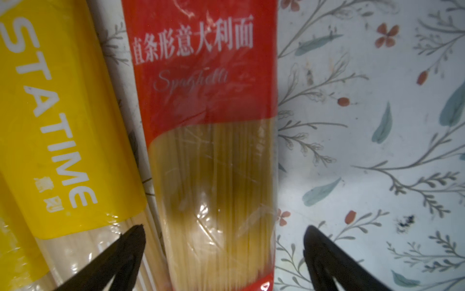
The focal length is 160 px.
<question>aligned with the red bag at pixel (211, 126) within 4 cm? (yes/no)</question>
<answer>No.</answer>
<question>Let me know the depth of the red bag at pixel (211, 126). Round it. Use a full sentence.</question>
<answer>The distance between the lens and the red bag at pixel (211, 126) is 8 cm.</answer>
